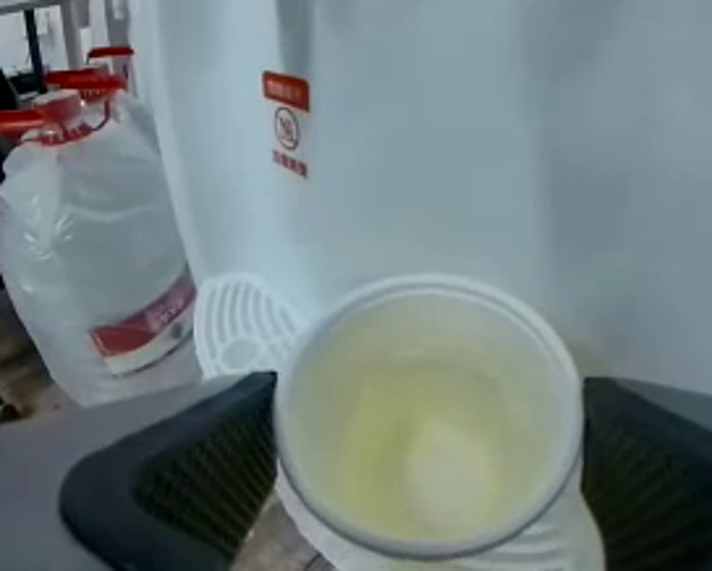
- pixel of the cup: column 430, row 428
- depth order the spot at pixel column 124, row 174 vs the spot at pixel column 629, row 415 - farther: the spot at pixel column 124, row 174
- range to the spot at pixel column 493, row 378: 3.7in
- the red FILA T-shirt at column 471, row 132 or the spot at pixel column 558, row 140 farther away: red FILA T-shirt not visible
